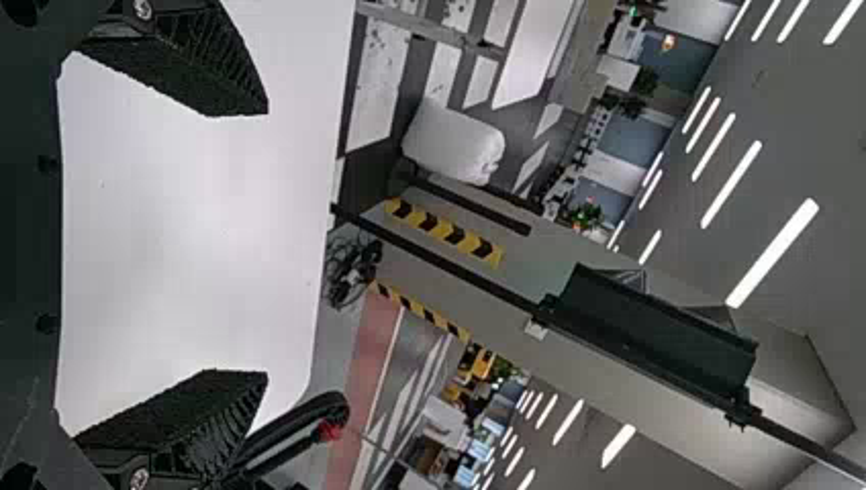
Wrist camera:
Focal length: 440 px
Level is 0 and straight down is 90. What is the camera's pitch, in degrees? 15 deg
